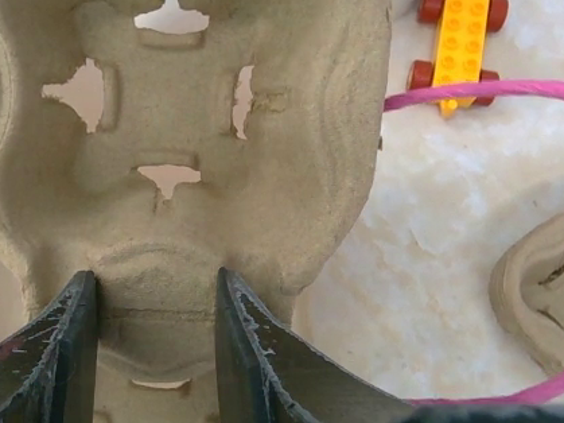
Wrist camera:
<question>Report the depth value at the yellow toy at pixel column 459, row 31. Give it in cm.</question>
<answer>47.0cm</answer>
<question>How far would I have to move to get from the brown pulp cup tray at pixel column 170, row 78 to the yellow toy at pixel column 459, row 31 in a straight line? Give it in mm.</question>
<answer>355mm</answer>
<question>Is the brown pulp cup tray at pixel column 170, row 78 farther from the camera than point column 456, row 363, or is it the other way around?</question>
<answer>Point column 456, row 363</answer>
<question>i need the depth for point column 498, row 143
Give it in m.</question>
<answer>0.481m</answer>
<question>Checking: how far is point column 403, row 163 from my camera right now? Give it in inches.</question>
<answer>18.7in</answer>
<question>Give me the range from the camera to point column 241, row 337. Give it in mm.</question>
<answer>102mm</answer>
